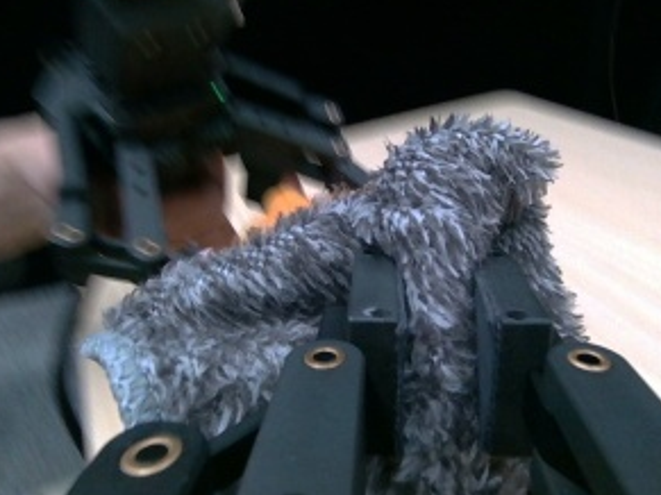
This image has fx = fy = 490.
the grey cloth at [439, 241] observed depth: 0.08 m.
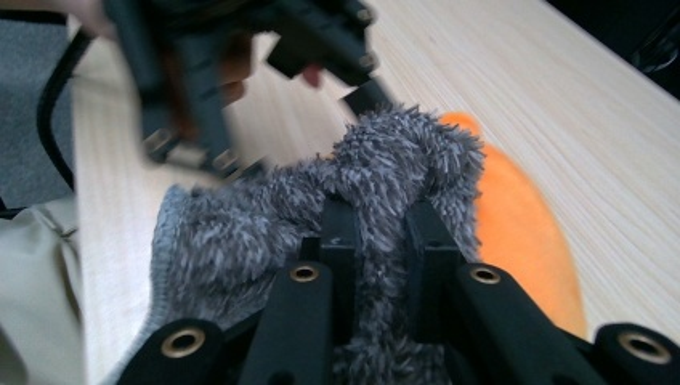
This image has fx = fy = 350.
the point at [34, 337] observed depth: 0.24 m.
